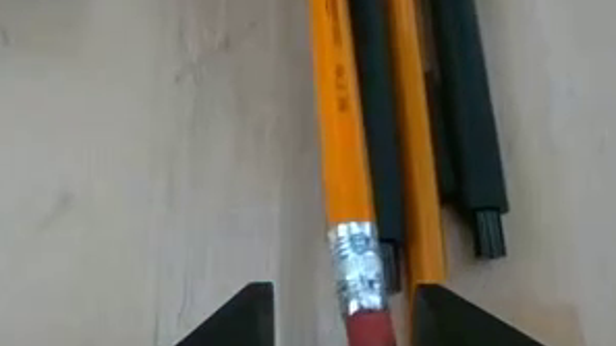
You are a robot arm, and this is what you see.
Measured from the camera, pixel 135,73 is 138 millimetres away.
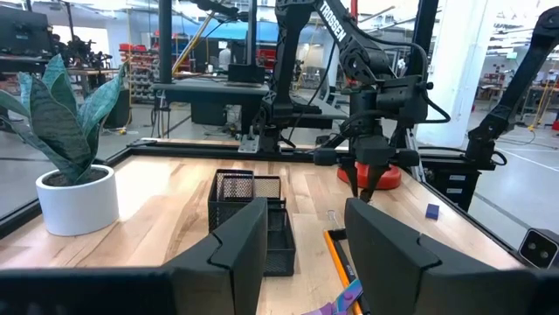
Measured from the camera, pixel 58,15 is 3479 millimetres away.
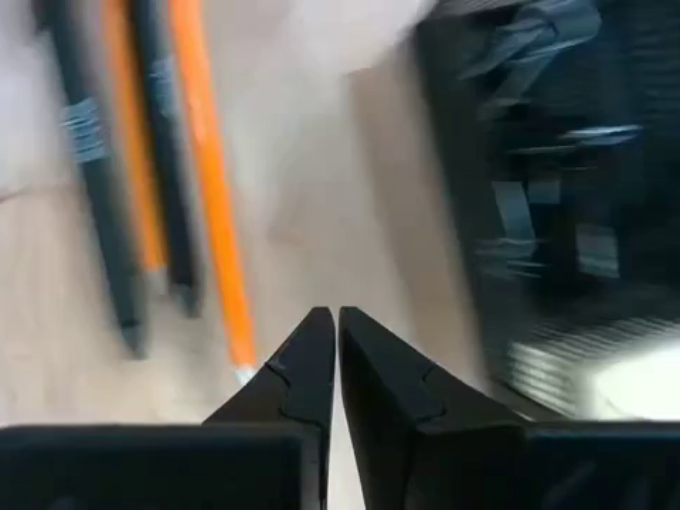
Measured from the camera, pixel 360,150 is 157 millimetres away.
